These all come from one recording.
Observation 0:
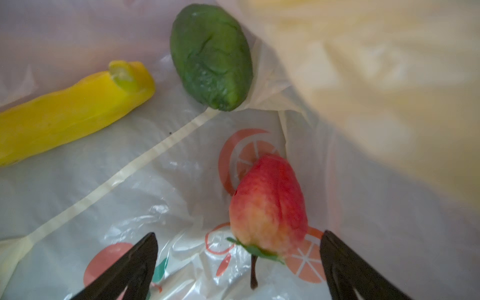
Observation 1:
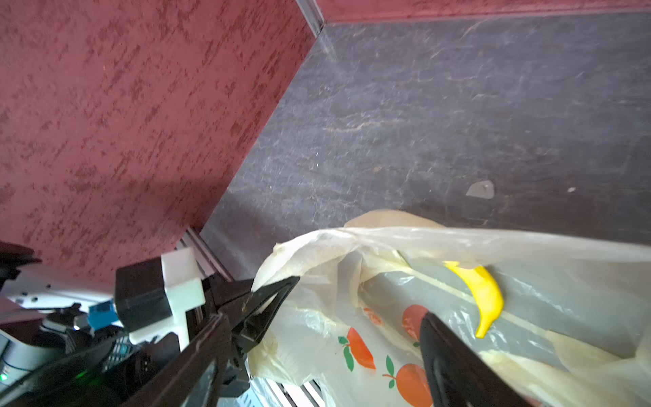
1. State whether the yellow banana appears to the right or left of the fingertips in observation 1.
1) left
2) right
2
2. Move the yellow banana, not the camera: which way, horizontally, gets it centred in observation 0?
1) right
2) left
1
